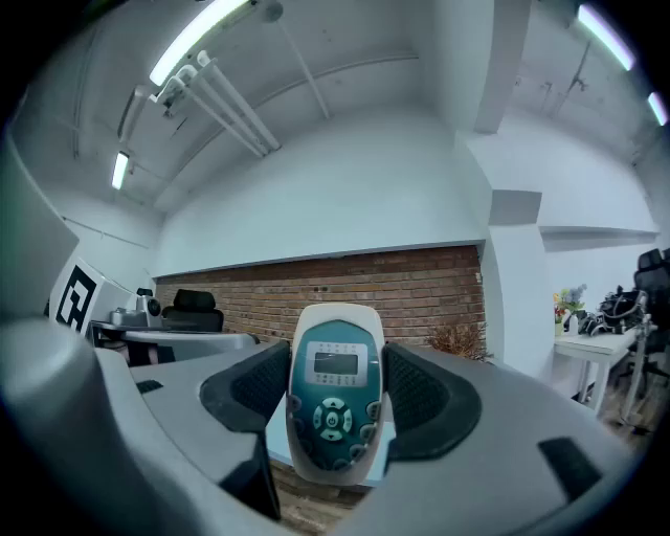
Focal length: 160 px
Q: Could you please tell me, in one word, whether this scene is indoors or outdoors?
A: Indoors
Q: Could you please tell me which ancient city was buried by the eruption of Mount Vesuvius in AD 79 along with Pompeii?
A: Herculaneum was also buried by the eruption of Mount Vesuvius in AD 79.
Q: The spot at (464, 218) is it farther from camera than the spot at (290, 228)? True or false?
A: False.
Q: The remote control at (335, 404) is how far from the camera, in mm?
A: 70 millimetres.
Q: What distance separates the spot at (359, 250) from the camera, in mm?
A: 996 millimetres.
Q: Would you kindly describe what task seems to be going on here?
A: The gripper seems to be holding up a teal and white handheld device with a small screen and buttons.
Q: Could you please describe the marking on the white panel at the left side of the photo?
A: It is a black and white blocky square pattern that looks like a fiducial marker.
